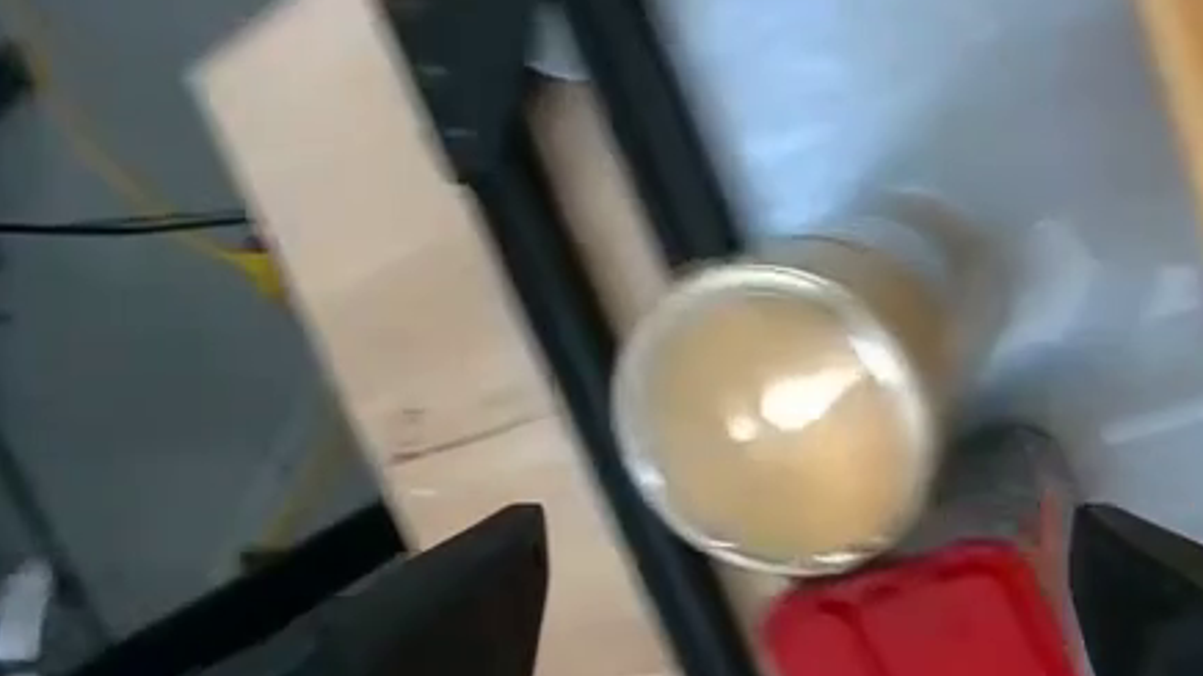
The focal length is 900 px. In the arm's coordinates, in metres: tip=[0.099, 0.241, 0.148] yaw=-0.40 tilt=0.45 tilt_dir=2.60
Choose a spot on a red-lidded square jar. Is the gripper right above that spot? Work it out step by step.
Red-lidded square jar: pixel (922, 655)
Where the gripper would land: (916, 436)
Offset right in the picture ≈ -0.001 m
Offset up in the picture ≈ -0.054 m
Picture right, in the arm's axes = (cos(yaw), sin(yaw)) = (cos(-0.40), sin(-0.40)) = (0.921, -0.389)
Picture up, in the arm's axes = (-sin(yaw), cos(yaw)) = (0.389, 0.921)
Move = offset right × picture right + offset up × picture up = -0.001 × (0.921, -0.389) + (-0.054) × (0.389, 0.921) = (-0.022, -0.049) m
New position = tip + move = (0.099, 0.241) + (-0.022, -0.049) = (0.077, 0.192) m
Length of the move = √((-0.022)² + (-0.049)²) = 0.054 m
Lined up (within 0.02 m)? 0.054 ≥ 0.02, so no
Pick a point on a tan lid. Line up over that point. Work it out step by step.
Tan lid: pixel (773, 415)
Where the gripper would land: (916, 436)
Offset right in the picture ≈ -0.025 m
Offset up in the picture ≈ 0.001 m
Picture right, in the arm's axes = (cos(yaw), sin(yaw)) = (cos(-0.40), sin(-0.40)) = (0.921, -0.389)
Picture up, in the arm's axes = (-sin(yaw), cos(yaw)) = (0.389, 0.921)
Move = offset right × picture right + offset up × picture up = -0.025 × (0.921, -0.389) + 0.001 × (0.389, 0.921) = (-0.023, 0.011) m
New position = tip + move = (0.099, 0.241) + (-0.023, 0.011) = (0.076, 0.252) m
Length of the move = √((-0.023)² + 0.011²) = 0.025 m
Lined up before the move (within 0.02 m)? 0.025 ≥ 0.02, so no
